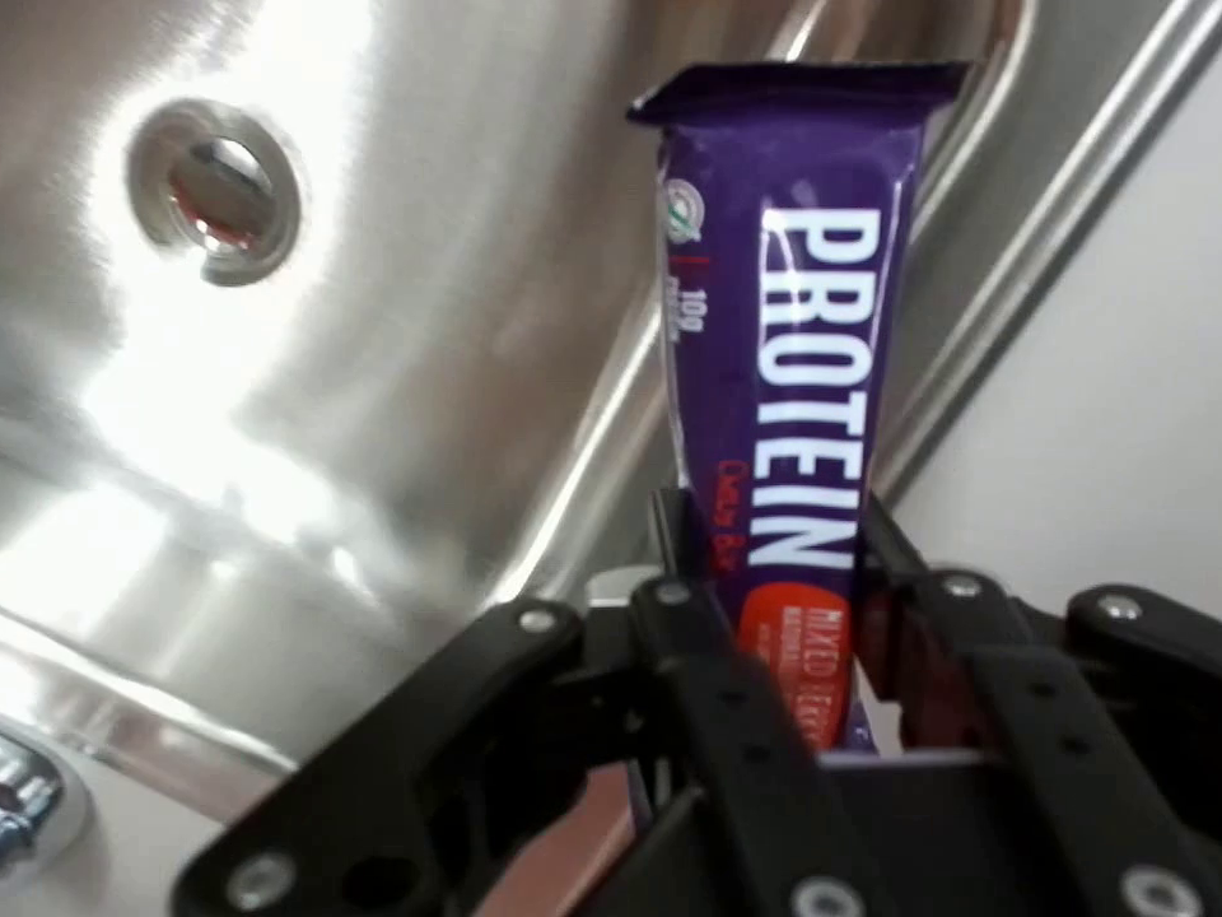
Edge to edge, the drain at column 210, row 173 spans 6.7 centimetres.
